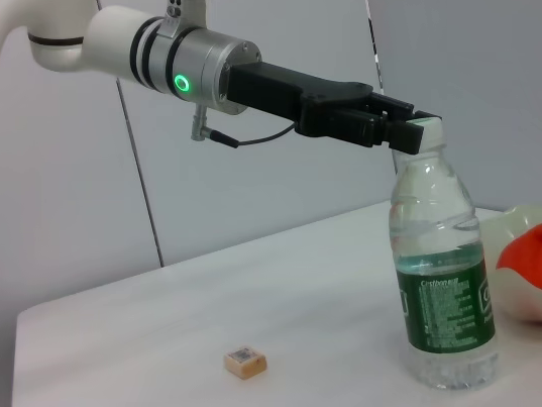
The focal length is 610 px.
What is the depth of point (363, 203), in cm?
99.9
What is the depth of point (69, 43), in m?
0.486
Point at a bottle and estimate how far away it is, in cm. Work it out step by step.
Location: (437, 250)
Opposite edges: (394, 261), (481, 248)
Span in the image = sqrt((481 - 394)**2 + (261 - 248)**2) = 88 px
Real span ~ 5.7 cm
Depth = focal length * real span / span in the image = 610 * 5.7 / 88 = 39.5 cm
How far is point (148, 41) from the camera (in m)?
0.451
